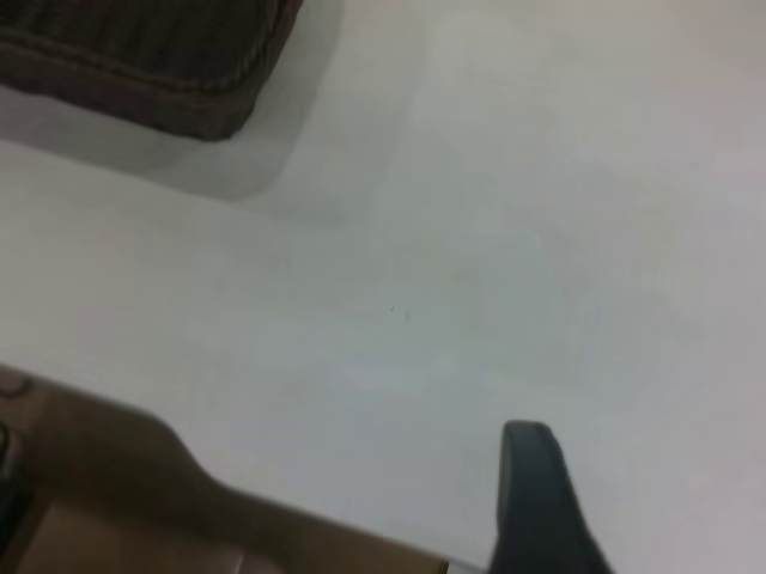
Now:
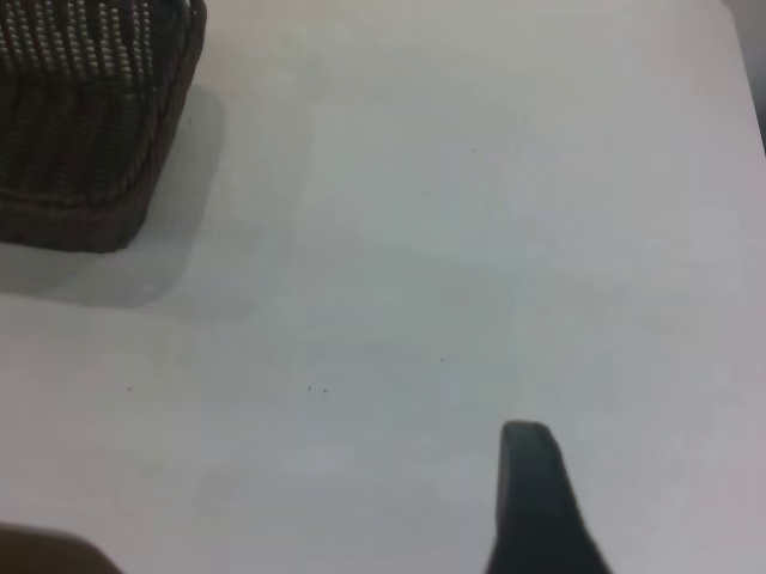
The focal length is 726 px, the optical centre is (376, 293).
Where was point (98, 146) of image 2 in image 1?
[214, 29]
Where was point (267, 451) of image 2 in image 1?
[346, 362]
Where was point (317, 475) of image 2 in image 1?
[392, 393]
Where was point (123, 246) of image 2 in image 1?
[229, 136]
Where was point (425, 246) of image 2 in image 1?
[535, 175]
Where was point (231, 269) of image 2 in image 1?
[332, 174]
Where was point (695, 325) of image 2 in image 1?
out of view
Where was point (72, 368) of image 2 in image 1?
[168, 253]
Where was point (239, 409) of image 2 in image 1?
[324, 317]
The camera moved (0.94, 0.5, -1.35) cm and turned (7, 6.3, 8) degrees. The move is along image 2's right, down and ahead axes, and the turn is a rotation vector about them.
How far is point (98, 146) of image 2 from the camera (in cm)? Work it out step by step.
In image 1: (214, 29)
Lens distortion: small
Corrected for the turn = (214, 29) rotated by (-7, -6.3, -8) degrees = (106, 149)
Shift in x = 106 - 98 = 8 px, too small to triangulate
Depth by eye ≈ 51.0 cm
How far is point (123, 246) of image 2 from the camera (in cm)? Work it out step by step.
In image 1: (229, 136)
Lens distortion: small
Corrected for the turn = (229, 136) rotated by (-7, -6.3, -8) degrees = (132, 251)
Shift in x = 132 - 123 = 9 px, too small to triangulate
Depth by eye ≈ 49.0 cm
